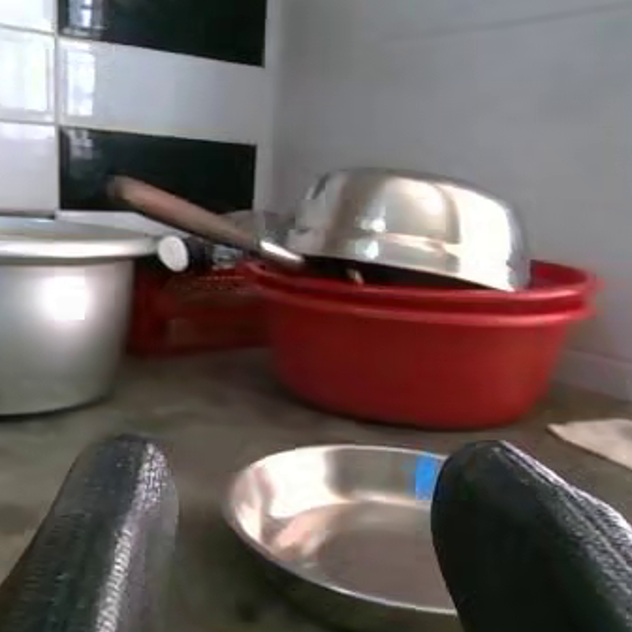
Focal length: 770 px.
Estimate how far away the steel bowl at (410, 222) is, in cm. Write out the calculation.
True size ≈ 17.0 cm
Edges: (301, 203), (524, 243)
Size in the image = √((524 − 301)² + (243 − 203)²) = 227 px
Depth = focal length × true size / size in the image = 770 × 17.0 / 227 = 57.7 cm
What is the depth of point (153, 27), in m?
0.89
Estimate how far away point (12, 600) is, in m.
0.07
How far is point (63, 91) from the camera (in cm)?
85.2
